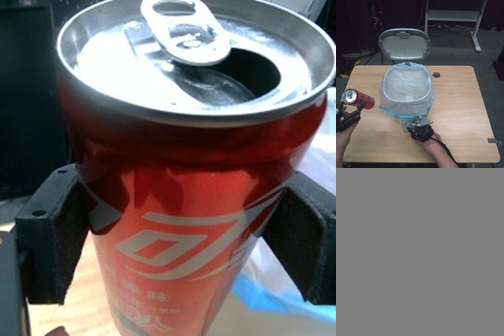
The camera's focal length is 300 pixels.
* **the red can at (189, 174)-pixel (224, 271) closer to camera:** red can at (189, 174)
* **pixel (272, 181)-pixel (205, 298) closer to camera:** pixel (272, 181)
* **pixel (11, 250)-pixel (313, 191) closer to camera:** pixel (11, 250)
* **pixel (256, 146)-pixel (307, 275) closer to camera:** pixel (256, 146)
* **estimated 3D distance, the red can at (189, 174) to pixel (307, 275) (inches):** 1.8
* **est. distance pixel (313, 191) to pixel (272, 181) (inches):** 1.0
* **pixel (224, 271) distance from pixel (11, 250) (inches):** 2.2
